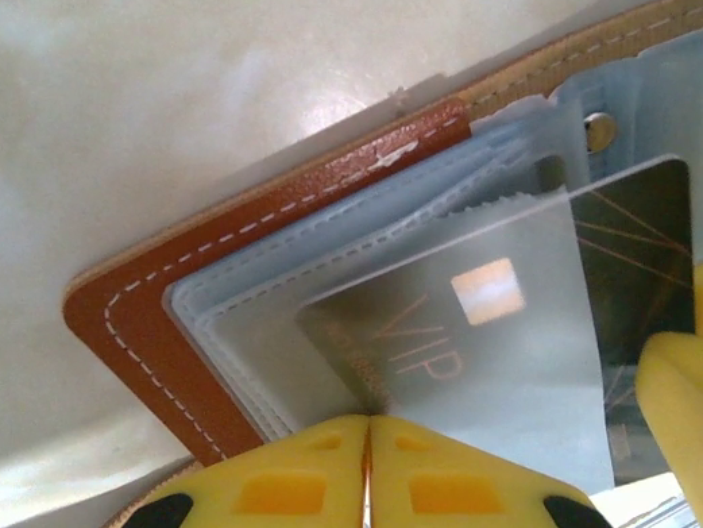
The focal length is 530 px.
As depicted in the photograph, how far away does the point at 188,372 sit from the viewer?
0.077m

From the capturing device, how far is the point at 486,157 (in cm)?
7.1

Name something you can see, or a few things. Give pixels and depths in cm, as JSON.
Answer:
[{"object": "credit card", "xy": [479, 350], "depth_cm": 8.7}]

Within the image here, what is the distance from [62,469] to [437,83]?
8.0 cm

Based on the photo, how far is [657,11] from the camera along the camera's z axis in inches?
2.87

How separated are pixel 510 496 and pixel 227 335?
0.138ft

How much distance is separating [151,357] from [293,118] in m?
0.038

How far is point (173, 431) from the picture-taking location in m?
0.083

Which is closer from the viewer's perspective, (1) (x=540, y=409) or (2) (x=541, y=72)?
(2) (x=541, y=72)

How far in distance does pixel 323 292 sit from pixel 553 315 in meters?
0.039

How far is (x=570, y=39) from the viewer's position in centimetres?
7.2

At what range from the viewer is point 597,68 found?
0.073 m

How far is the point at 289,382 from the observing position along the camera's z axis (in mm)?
83

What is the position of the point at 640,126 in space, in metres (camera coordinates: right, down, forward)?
(0.046, -0.022, 0.082)

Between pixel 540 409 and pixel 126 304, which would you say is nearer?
pixel 126 304

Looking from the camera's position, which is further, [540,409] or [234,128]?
[540,409]

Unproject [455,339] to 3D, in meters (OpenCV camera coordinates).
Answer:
(0.016, 0.012, 0.084)

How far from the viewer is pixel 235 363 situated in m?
0.078
